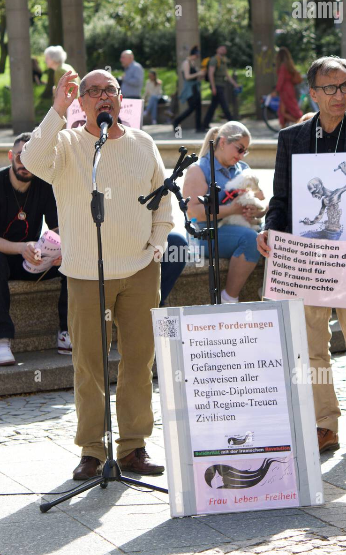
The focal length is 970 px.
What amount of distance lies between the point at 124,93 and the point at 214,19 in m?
19.7

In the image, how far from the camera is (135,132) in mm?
4950

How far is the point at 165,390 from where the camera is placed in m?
4.27

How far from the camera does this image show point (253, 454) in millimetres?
4256

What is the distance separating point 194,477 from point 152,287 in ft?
3.66

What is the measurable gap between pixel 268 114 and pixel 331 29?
211 inches

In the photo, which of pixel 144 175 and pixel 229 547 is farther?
pixel 144 175

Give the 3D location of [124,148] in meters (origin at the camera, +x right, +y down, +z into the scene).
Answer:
(-0.24, -0.64, 4.81)

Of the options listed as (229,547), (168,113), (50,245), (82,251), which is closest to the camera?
(229,547)

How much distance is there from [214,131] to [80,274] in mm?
2496

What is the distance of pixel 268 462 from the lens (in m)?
4.26

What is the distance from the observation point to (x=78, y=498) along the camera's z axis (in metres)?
4.61

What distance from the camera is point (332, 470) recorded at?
15.9 ft

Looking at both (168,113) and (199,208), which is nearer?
(199,208)

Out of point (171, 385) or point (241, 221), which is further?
point (241, 221)

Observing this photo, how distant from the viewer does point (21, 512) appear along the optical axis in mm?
4459

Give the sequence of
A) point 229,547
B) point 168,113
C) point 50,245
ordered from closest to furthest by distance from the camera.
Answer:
point 229,547
point 50,245
point 168,113

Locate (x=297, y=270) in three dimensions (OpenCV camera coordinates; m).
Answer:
(0.65, -0.04, 5.04)

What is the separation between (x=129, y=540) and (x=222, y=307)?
1063 millimetres

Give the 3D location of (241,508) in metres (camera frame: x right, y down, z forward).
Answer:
(0.30, 1.01, 4.24)

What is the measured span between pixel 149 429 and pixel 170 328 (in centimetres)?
95

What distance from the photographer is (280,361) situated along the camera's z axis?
4.33 meters

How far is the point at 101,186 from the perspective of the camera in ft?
15.6
